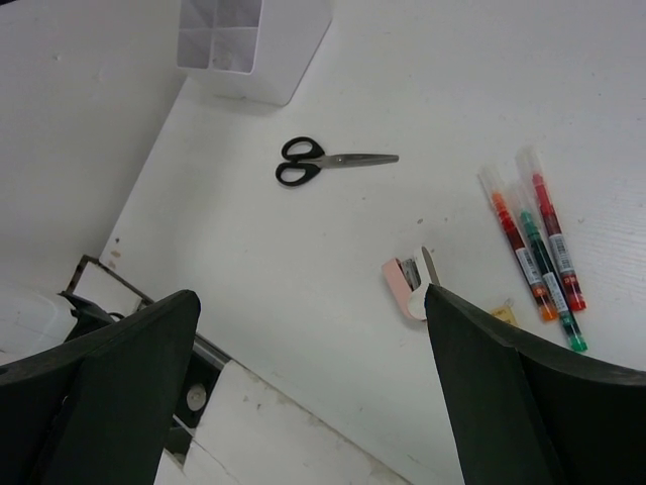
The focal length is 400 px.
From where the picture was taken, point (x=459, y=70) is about 16 inches away.
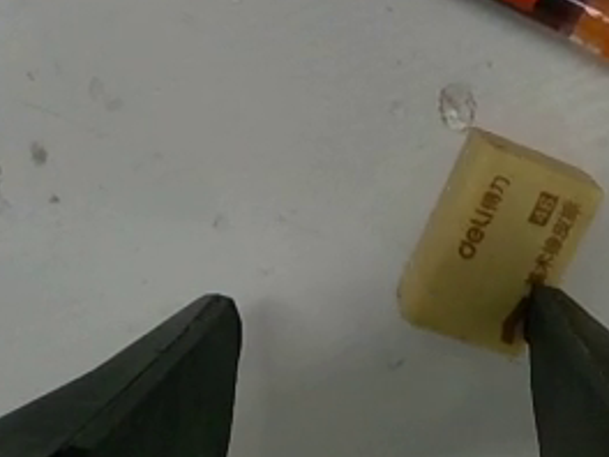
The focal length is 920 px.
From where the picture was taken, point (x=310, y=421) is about 7 inches away.
